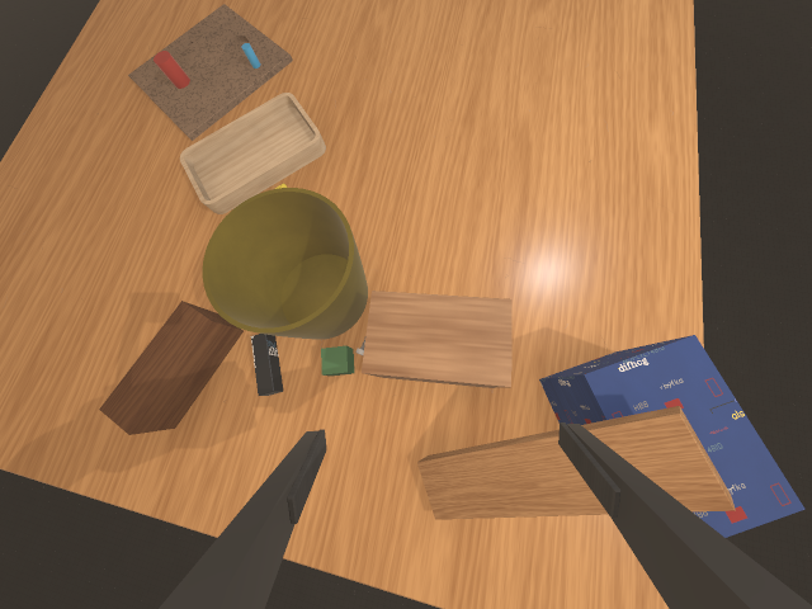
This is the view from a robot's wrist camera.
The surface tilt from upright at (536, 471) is 52°.
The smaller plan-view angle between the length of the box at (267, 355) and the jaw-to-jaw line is 77°.
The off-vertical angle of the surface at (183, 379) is 0°.
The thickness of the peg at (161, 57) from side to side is 2.6 cm.
